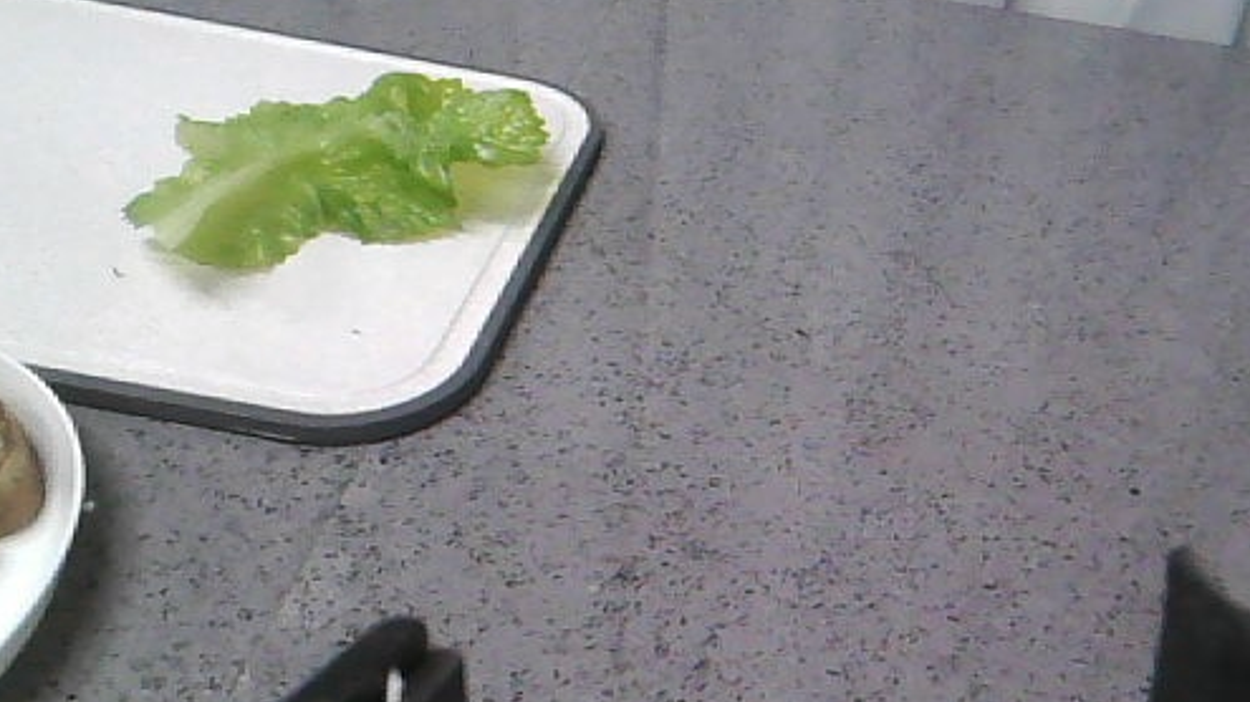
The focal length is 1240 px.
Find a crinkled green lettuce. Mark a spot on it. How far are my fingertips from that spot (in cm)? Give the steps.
Where the fingertips would meet: at (809, 698), depth ≈ 11.7 cm
Crinkled green lettuce: at (276, 178), depth ≈ 43.6 cm
Forward = object depth − fingertip depth = 43.6 − 11.7 = 31.9 cm
Right of the fingertips ≈ -17.7 cm
Down from the fingertips ≈ -9.4 cm
Total distance = √(forward² + right² + down²) = √(31.9² + (-17.7)² + (-9.4)²) = 37.7 cm
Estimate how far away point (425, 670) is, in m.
0.10
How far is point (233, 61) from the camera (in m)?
0.53
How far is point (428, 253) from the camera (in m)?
0.44
